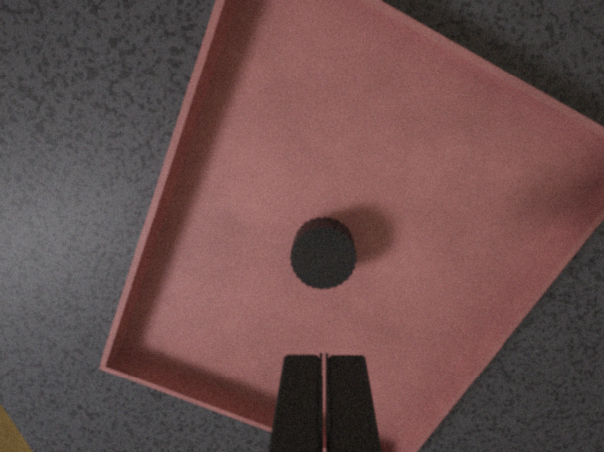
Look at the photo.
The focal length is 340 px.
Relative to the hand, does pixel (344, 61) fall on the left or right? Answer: right
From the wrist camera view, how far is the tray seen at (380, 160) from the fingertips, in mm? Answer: 136
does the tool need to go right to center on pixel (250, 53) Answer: no
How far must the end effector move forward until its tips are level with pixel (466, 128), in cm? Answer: 11.3
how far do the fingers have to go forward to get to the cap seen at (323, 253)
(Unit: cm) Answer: 9.0
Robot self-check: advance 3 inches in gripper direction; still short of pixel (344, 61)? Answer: yes
